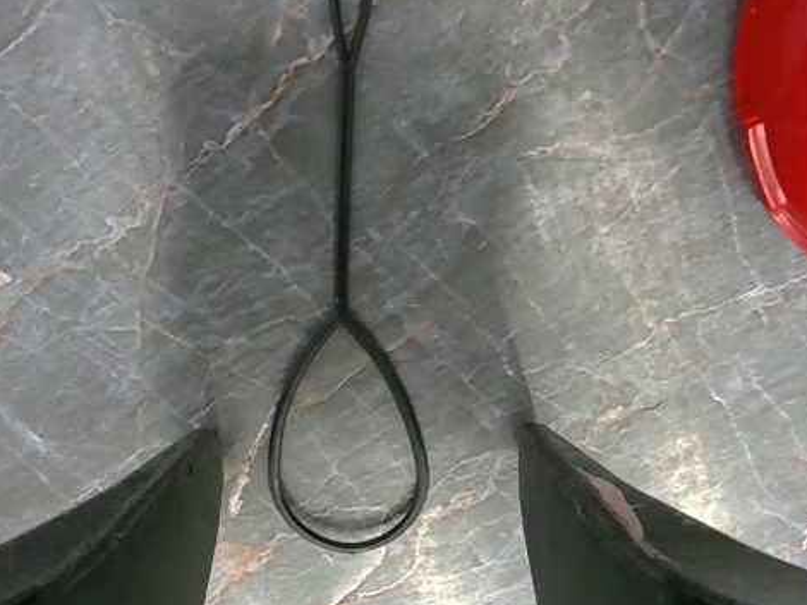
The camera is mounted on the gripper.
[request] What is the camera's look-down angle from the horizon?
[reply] 65°
